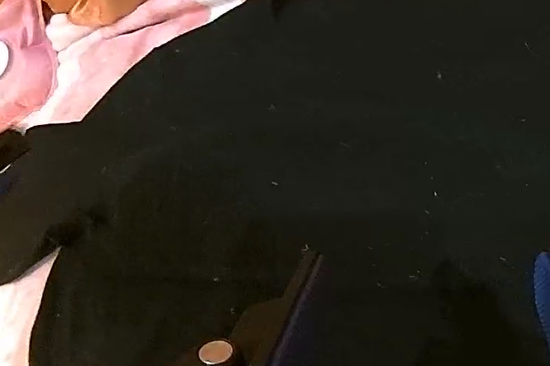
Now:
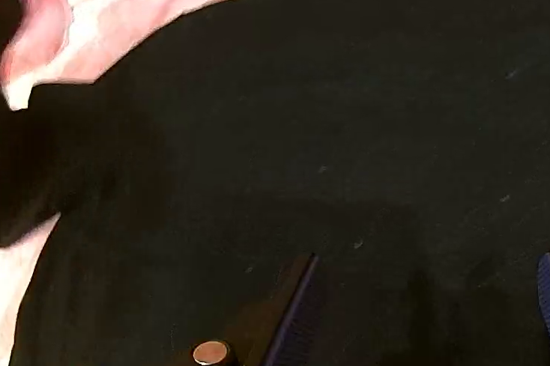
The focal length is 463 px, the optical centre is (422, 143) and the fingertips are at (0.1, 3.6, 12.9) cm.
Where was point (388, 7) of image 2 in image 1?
[338, 20]
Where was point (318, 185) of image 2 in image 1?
[296, 197]
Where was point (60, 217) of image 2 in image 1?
[60, 250]
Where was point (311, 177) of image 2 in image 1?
[288, 189]
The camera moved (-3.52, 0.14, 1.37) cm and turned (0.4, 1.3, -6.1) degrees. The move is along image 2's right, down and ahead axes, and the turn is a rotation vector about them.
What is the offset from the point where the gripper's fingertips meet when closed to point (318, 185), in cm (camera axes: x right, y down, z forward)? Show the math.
In image 1: (296, 197)
Lens distortion: too large to triangulate
Estimated depth ≈ 18.3 cm
Right of the camera = (x − centre x) × depth / focal length = (318 − 422) × 18.3 / 463 = -4.1 cm
Down from the camera = (y − centre y) × depth / focal length = (185 − 143) × 18.3 / 463 = 1.7 cm
From the fingertips = (right, down, depth) − fingertips = (-4.1, 1.7, 18.3) − (0.1, 3.6, 12.9) = (-4.2, -1.9, 5.4) cm
Between the fingers? no
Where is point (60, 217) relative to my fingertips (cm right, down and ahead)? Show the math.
In image 1: (60, 250)
Lens distortion: too large to triangulate
Estimated depth ≈ 20.2 cm
Right of the camera ≈ -20.7 cm
Down from the camera ≈ 4.2 cm
From the fingertips = (right, down, depth) − fingertips = (-20.7, 4.2, 20.2) − (0.1, 3.6, 12.9) = (-20.8, 0.6, 7.3) cm
Between the fingers? no
